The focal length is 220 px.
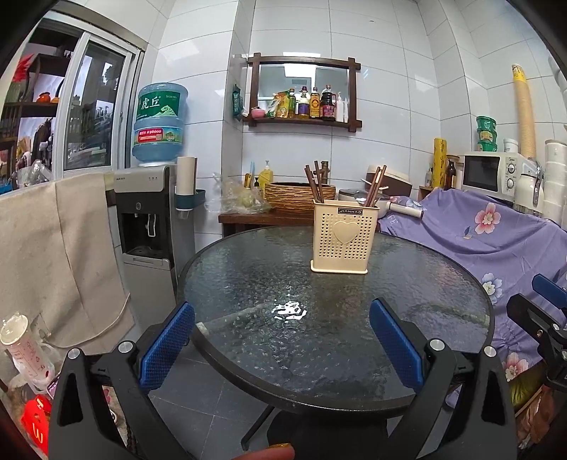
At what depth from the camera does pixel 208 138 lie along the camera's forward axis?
0.974 meters

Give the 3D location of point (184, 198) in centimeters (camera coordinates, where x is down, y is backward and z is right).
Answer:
(-17.0, -85.1, -42.0)

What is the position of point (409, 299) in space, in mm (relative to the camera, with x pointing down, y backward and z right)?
(121, -367, 250)

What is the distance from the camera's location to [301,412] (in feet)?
0.578

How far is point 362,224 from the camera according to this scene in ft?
1.444

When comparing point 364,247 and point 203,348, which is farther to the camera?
point 364,247

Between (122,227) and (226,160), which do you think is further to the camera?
(226,160)

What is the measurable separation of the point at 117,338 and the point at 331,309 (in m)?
1.119

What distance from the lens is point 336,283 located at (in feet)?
1.422

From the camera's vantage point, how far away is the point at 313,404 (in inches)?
6.81

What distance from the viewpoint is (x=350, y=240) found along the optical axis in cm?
45.4

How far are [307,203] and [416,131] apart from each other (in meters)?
1.079

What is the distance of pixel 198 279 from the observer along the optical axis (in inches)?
16.90

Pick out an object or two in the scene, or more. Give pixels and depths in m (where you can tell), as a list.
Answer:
- round dark glass table (248, 276)
- water dispenser (149, 219)
- cream perforated utensil holder (341, 238): 0.454 m

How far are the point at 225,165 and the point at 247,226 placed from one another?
35.4cm

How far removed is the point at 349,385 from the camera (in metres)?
0.198

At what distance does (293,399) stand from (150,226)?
93.1 centimetres

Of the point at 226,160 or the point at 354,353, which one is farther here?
the point at 226,160
